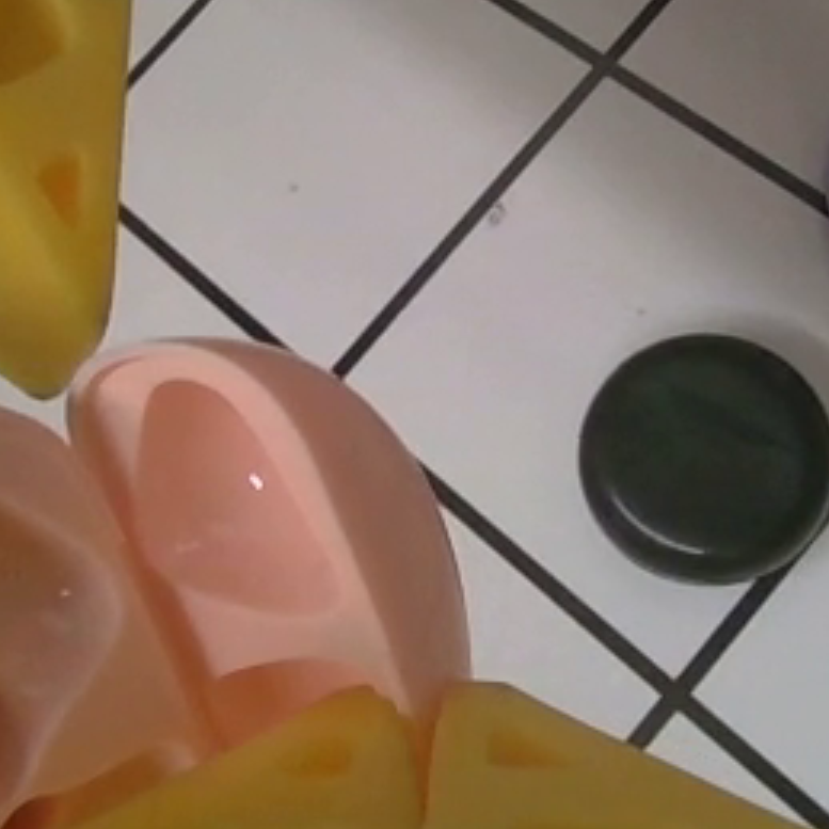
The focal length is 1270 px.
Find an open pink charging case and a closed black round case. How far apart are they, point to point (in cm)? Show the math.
Open pink charging case: pixel (62, 577), depth ≈ 8.5 cm
Closed black round case: pixel (708, 452), depth ≈ 24.3 cm
Difference across the image ≈ 8.3 cm
Depth difference = 24.3 − 8.5 = 15.8 cm
Distance = √(difference across the image² + depth difference²) = √(8.3² + 15.8²) = 17.8 cm
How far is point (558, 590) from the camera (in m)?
0.259
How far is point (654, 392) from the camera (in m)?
0.250
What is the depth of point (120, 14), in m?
0.114
